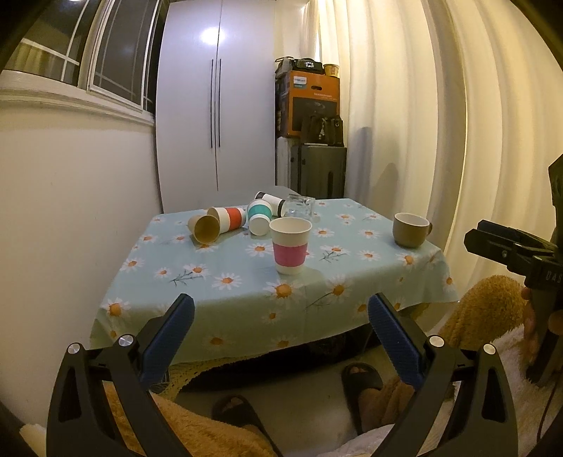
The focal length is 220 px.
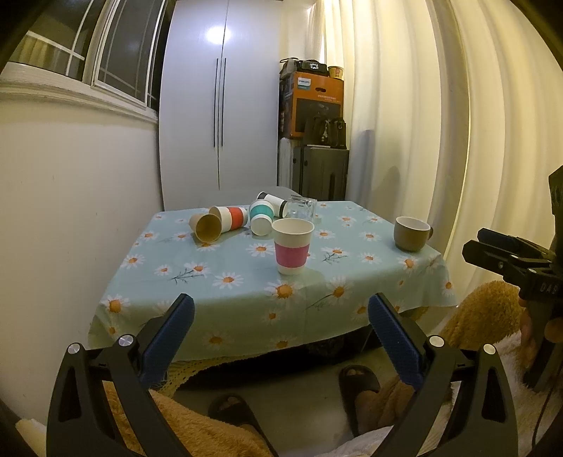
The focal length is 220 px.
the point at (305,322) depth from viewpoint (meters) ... 0.4
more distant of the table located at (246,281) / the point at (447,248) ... point at (447,248)
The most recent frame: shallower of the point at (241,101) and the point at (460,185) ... point at (460,185)
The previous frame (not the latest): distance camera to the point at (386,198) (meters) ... 1.2
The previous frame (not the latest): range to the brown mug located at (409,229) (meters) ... 0.5
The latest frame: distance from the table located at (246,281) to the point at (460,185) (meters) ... 1.0
